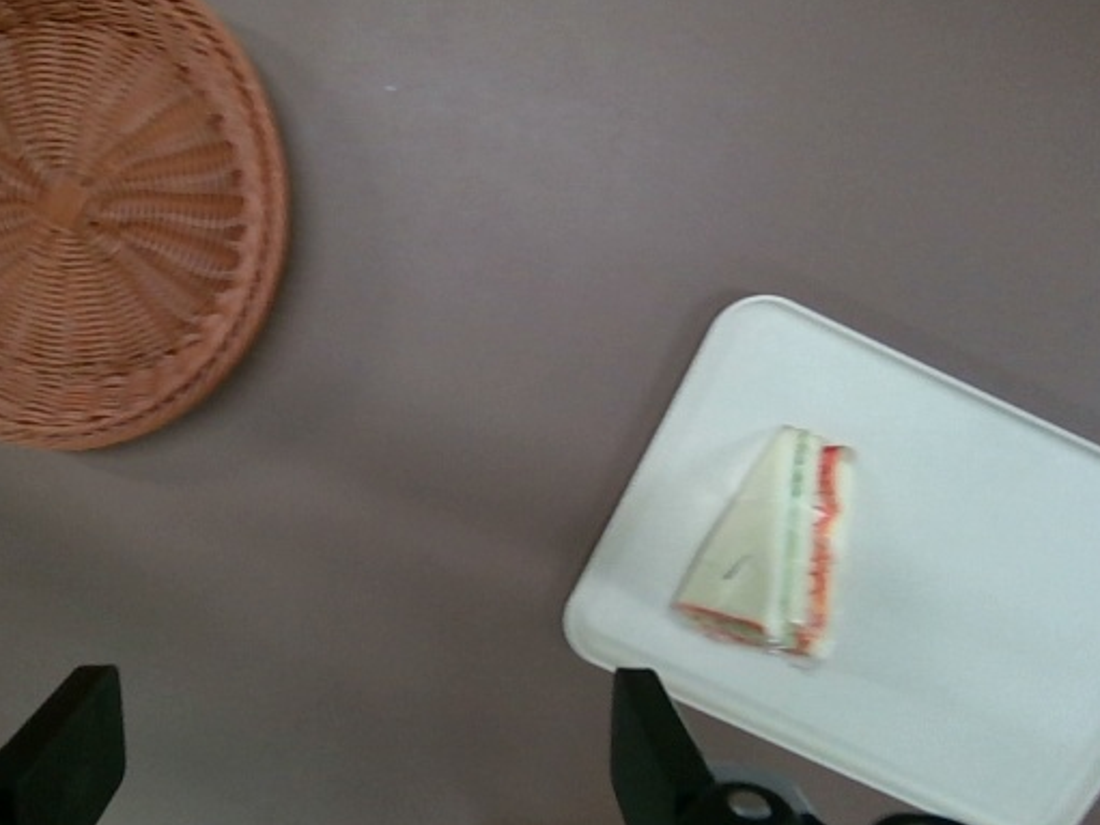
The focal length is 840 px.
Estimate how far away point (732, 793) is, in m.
0.105
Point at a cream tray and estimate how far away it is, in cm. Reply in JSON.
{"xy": [1010, 683], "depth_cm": 54.6}
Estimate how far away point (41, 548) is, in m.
0.575
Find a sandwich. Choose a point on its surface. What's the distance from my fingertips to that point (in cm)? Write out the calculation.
Where the fingertips would meet: pixel (374, 679), depth ~ 16.3 cm
Sandwich: pixel (771, 548), depth ~ 53.8 cm
Ahead = object depth - fingertip depth = 53.8 - 16.3 = 37.5 cm
Right of the fingertips ~ 22.9 cm
Down from the fingertips ~ 3.6 cm
Straight-line distance = sqrt(ahead**2 + right**2 + down**2) = sqrt(37.5**2 + 22.9**2 + 3.6**2) = 44.1 cm
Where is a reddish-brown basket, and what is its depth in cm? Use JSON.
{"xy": [44, 186], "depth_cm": 51.7}
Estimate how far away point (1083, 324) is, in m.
0.504
